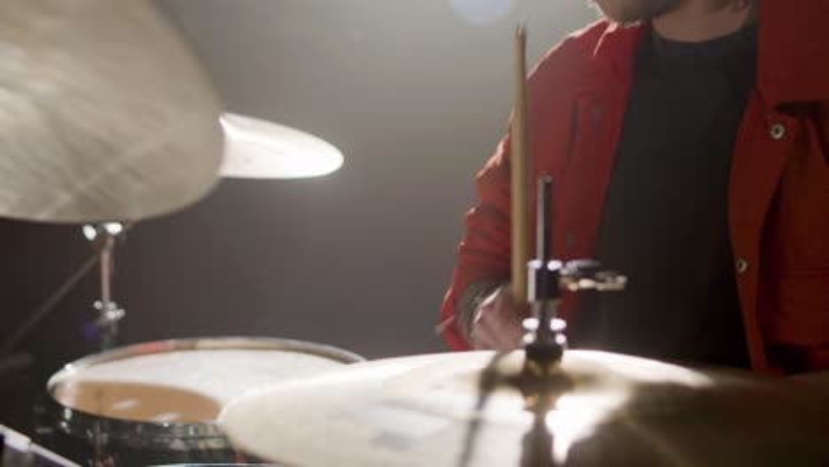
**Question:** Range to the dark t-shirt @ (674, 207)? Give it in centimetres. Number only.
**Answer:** 166.1

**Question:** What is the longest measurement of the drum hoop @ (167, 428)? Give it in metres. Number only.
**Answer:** 0.360

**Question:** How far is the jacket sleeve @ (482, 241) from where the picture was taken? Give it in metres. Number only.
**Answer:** 1.843

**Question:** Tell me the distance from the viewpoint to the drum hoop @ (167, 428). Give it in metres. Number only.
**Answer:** 1.456

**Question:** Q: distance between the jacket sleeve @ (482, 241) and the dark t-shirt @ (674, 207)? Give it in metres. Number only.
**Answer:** 0.304

